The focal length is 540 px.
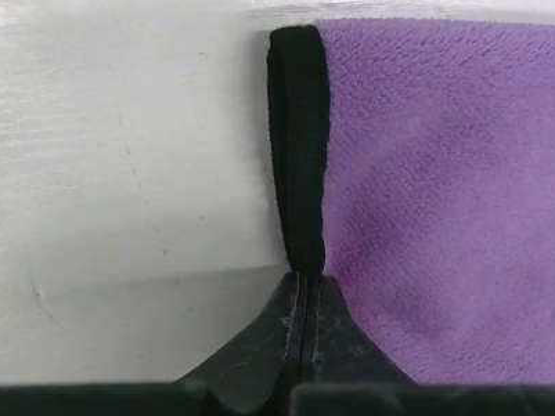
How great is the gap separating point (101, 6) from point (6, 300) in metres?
0.070

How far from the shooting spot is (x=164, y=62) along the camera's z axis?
0.408ft

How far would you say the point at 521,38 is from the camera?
138 millimetres

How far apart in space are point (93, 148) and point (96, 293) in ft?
0.117

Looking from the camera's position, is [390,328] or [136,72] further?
[390,328]

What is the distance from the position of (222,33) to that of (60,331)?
0.267 ft

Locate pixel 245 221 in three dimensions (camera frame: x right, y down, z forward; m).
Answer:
(-0.008, 0.004, 0.140)

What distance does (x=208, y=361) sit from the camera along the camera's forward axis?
8.8cm

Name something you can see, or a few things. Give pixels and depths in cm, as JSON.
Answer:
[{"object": "purple towel", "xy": [537, 192], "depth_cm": 15.3}]

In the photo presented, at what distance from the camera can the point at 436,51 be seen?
0.133 m

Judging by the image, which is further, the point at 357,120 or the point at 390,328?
the point at 390,328

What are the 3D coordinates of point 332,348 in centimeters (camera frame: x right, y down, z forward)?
(0.9, 2.4, 9.0)

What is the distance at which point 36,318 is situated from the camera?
13.4 cm

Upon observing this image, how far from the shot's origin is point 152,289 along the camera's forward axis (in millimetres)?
139

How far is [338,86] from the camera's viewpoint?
0.429 feet

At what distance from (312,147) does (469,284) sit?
0.219 feet

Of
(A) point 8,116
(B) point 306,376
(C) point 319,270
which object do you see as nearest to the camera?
(B) point 306,376

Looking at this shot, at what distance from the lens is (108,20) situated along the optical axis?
0.392 ft
